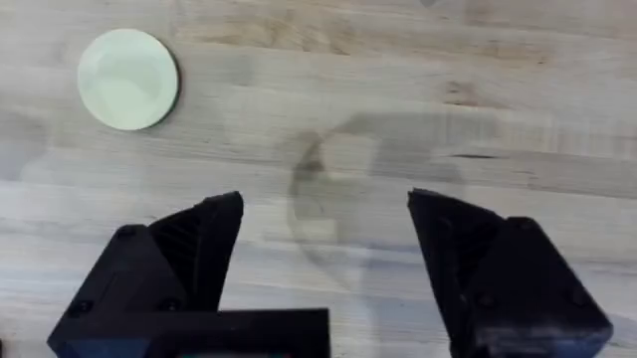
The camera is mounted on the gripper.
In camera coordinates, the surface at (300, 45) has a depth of 418mm.
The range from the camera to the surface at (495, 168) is 425mm.
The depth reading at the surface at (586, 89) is 418mm.
